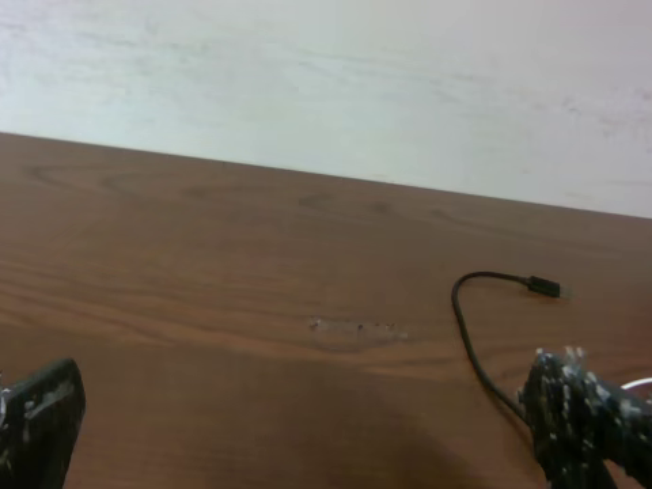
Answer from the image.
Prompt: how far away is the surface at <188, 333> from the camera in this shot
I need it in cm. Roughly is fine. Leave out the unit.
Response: 33

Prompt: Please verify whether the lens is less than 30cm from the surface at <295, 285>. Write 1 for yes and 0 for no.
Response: 0

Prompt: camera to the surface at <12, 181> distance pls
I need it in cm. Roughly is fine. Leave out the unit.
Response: 47

